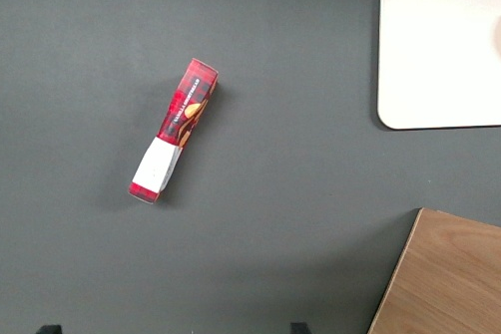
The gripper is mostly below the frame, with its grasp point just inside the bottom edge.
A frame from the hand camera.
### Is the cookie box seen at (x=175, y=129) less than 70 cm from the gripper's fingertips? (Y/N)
Y

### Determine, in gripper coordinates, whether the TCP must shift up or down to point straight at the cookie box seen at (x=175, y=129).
up

